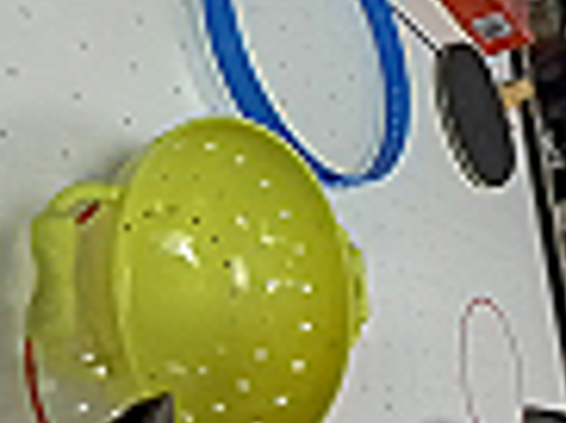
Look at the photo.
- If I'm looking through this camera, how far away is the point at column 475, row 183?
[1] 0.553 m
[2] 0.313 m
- 1
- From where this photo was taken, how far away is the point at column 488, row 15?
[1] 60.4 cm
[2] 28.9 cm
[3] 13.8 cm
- 1
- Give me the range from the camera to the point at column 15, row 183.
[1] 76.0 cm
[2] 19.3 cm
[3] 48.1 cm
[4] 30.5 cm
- 2
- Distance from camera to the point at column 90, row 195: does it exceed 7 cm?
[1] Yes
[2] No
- 1
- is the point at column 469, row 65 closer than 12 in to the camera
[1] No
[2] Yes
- 1
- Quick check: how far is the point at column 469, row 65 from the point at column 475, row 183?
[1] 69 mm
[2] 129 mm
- 2
